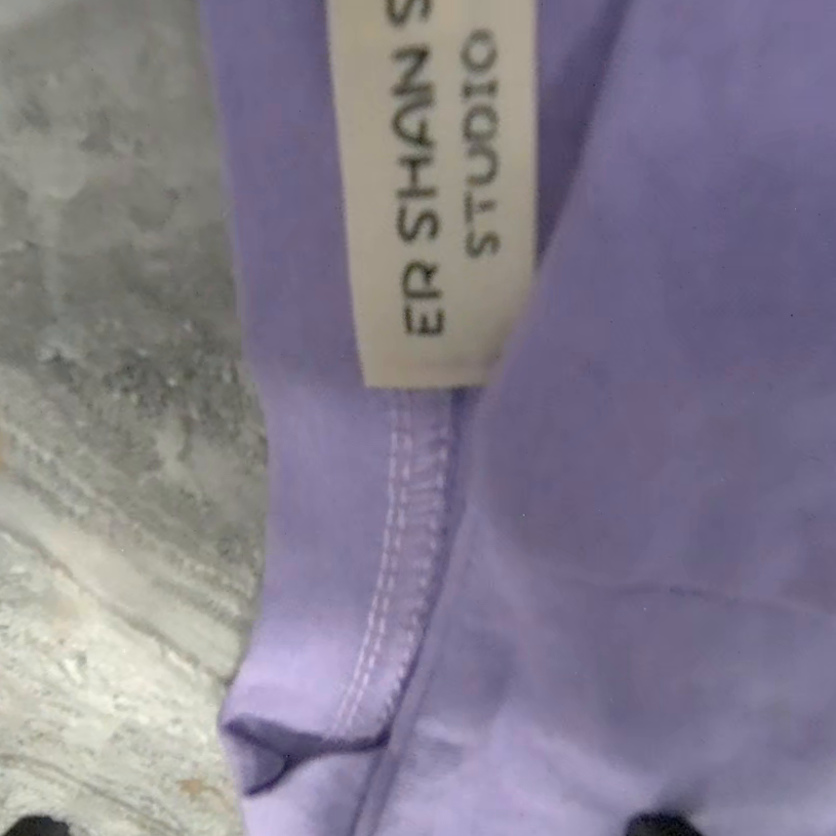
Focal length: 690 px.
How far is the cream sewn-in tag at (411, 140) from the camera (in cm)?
6.3
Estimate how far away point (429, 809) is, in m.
0.105
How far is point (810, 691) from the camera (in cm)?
8.0
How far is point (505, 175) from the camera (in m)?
0.065
